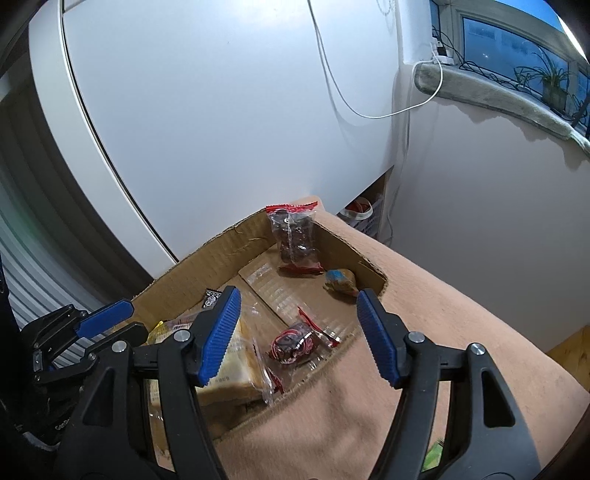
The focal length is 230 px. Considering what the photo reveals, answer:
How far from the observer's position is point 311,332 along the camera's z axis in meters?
0.18

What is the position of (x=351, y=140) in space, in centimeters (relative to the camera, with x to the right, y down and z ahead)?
(11.3, -18.9, 42.9)

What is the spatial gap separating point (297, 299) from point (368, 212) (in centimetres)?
50.2

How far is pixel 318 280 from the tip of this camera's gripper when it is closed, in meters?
0.13

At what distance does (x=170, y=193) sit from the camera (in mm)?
233

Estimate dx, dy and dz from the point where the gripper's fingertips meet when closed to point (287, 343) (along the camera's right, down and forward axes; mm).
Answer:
(-9, 57, 47)

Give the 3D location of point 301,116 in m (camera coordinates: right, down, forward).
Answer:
(0.007, -0.175, 0.312)

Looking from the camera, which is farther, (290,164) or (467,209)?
(467,209)

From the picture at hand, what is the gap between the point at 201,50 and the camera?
6.61 inches

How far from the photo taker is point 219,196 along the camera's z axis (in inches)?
11.22

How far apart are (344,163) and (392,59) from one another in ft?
1.00

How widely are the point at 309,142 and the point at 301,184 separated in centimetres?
7.4

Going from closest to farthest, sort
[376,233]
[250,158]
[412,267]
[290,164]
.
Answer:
[412,267]
[250,158]
[290,164]
[376,233]

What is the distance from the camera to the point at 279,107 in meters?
0.28

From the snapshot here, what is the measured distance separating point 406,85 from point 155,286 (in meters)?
0.65

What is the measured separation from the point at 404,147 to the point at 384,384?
601mm

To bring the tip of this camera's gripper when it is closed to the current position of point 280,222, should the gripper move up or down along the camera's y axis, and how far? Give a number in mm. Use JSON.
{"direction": "up", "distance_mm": 48}

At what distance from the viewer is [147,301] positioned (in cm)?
20.8

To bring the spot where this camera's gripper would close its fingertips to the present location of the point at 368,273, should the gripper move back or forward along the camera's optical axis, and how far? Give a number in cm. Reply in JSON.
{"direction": "forward", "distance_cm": 6.9}

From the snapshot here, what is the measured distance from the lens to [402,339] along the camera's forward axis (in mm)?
71

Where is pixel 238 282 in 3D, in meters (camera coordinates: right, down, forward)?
(-0.071, 0.061, 0.270)

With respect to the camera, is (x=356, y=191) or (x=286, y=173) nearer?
(x=286, y=173)

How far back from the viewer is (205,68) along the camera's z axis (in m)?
0.18

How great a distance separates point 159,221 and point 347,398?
0.28 meters

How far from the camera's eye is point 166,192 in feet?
0.75

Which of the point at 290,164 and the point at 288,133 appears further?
the point at 290,164

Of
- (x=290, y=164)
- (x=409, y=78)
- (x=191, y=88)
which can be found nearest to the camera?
(x=191, y=88)
